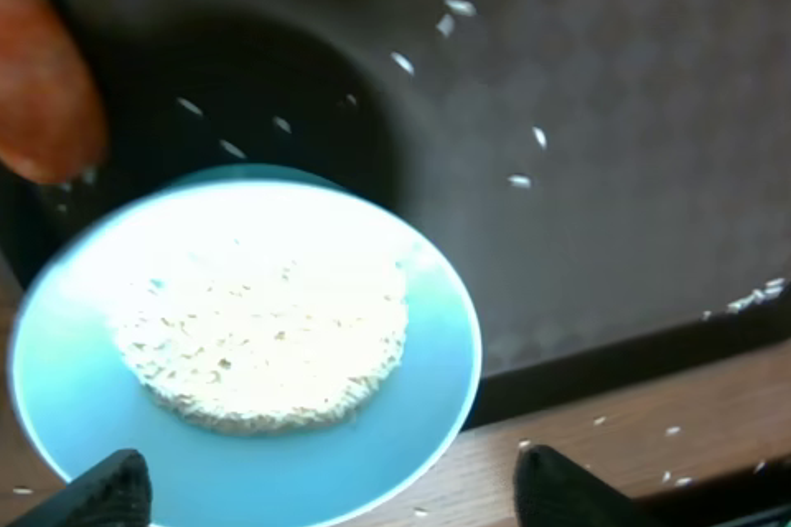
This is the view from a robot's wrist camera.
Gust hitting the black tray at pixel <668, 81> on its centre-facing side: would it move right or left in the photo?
right
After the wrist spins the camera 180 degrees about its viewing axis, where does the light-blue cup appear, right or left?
right
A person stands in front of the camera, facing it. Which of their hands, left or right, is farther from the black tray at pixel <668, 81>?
right
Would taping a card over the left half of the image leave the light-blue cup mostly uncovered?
no
